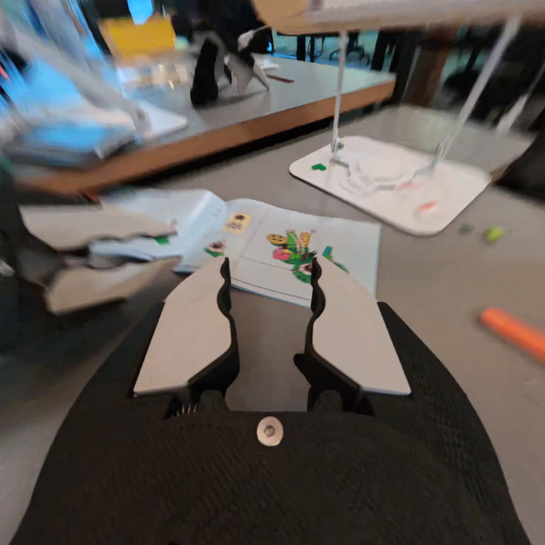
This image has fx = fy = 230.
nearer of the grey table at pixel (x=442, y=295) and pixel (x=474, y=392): Pixel (x=474, y=392)
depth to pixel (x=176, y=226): 27.6 centimetres
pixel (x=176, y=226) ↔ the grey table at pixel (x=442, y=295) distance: 28.4 centimetres
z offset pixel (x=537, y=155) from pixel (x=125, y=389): 25.4 centimetres
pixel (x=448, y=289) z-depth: 20.1 centimetres
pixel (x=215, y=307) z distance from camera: 9.0 centimetres
